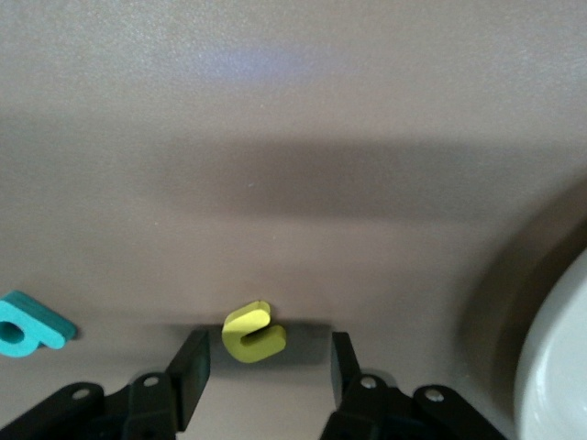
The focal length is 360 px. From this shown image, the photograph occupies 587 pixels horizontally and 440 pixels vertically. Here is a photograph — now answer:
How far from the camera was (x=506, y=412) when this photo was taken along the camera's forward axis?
0.173 metres

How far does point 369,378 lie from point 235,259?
6.8cm

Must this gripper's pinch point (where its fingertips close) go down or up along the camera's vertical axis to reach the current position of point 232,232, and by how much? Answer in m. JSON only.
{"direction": "up", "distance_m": 0.055}

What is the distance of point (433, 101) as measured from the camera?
130mm

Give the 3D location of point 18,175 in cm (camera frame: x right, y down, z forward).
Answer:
(-10.6, -1.8, 13.5)

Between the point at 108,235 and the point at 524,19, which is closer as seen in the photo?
the point at 524,19

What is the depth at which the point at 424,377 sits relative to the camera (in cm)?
16.6

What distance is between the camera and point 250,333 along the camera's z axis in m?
0.156

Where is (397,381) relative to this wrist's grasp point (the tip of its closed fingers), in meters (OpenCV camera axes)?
(0.059, 0.016, 0.004)

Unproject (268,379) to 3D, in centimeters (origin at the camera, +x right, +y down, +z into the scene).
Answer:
(-1.3, 7.5, 16.6)

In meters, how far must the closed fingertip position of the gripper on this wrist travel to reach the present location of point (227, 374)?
0.024

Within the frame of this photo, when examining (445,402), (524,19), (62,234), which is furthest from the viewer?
(62,234)

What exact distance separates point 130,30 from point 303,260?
0.344 feet

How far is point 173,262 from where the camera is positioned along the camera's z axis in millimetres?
147

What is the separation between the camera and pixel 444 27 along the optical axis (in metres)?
0.122

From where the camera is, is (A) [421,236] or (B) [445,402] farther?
(A) [421,236]

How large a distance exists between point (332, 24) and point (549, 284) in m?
0.140

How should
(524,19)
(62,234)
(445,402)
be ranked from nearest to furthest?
(445,402) → (524,19) → (62,234)

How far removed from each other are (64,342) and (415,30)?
0.184 metres

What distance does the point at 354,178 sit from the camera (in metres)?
0.138

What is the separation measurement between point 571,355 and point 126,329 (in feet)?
0.653

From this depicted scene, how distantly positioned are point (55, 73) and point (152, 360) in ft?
0.405

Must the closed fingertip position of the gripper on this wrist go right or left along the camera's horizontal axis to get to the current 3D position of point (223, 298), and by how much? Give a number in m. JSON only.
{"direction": "left", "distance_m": 0.020}

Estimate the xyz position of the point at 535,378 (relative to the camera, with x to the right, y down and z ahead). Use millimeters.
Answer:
(91, 60, 134)

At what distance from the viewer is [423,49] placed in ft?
0.408

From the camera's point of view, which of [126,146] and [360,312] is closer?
[126,146]

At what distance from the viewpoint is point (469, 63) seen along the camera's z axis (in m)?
0.126
